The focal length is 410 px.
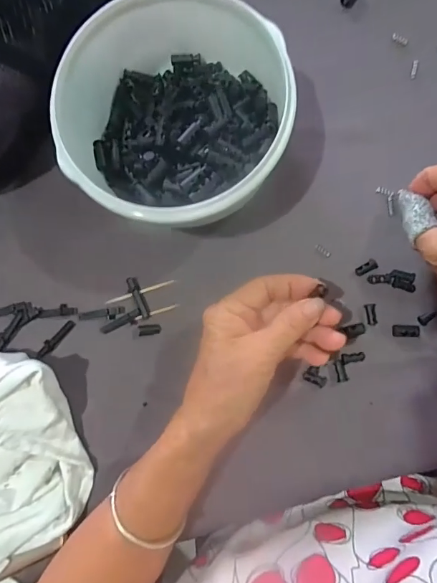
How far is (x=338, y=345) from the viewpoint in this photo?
281 mm

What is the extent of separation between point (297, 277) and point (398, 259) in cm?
9.3

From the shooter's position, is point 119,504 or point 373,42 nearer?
point 119,504

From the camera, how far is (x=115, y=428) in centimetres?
33.0

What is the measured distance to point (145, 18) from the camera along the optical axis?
310 mm

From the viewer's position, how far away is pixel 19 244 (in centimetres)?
35.6

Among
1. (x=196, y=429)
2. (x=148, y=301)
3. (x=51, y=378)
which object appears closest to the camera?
(x=196, y=429)

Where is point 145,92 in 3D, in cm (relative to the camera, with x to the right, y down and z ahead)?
(-6.1, -16.5, 33.6)

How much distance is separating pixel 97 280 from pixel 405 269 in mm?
251

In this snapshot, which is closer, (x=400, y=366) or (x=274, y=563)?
(x=274, y=563)

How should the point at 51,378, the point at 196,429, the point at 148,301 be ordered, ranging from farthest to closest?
the point at 148,301, the point at 51,378, the point at 196,429

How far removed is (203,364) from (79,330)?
12.7 cm

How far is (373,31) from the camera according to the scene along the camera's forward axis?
0.34m

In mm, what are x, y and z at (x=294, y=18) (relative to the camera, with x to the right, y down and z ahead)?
(65, -234, 342)

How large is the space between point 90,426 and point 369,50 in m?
0.38

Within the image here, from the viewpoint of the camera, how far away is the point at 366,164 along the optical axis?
0.33 metres

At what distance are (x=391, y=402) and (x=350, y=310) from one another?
7.6 cm

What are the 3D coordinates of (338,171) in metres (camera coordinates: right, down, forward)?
(0.099, -0.099, 0.332)

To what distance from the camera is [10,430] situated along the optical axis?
0.30 m

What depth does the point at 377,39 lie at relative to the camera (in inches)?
13.14

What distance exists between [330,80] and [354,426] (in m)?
0.28

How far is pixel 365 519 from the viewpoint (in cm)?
30.2

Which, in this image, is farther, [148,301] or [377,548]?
[148,301]
